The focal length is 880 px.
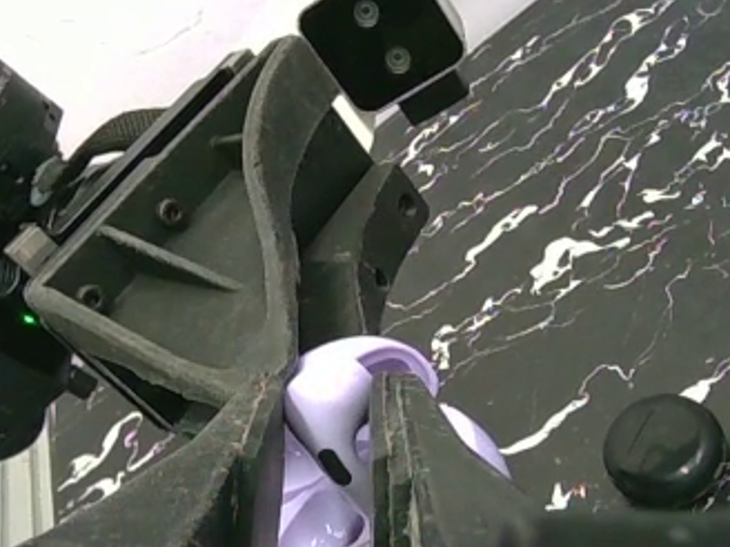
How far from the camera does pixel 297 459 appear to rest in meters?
0.160

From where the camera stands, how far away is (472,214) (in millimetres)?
556

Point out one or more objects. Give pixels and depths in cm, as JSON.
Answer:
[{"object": "black round puck", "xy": [664, 448], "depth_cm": 35.0}]

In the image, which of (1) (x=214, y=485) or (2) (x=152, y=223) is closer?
(1) (x=214, y=485)

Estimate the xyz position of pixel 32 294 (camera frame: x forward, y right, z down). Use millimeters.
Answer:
(204, -77, 5)

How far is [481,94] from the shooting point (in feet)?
2.120

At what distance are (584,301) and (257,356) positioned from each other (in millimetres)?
316

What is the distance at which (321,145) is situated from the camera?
251 millimetres

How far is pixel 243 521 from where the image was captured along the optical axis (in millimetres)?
111

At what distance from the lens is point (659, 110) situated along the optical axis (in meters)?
0.523

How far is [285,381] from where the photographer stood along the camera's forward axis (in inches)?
6.32

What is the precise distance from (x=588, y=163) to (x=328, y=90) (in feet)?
1.052

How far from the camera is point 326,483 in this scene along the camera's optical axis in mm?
159

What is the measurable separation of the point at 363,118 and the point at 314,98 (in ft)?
0.173

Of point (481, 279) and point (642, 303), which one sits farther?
point (481, 279)

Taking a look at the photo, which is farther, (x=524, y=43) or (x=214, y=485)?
(x=524, y=43)

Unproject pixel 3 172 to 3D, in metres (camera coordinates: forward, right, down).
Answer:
(0.275, -0.113, -0.032)

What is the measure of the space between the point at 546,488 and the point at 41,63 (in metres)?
0.468
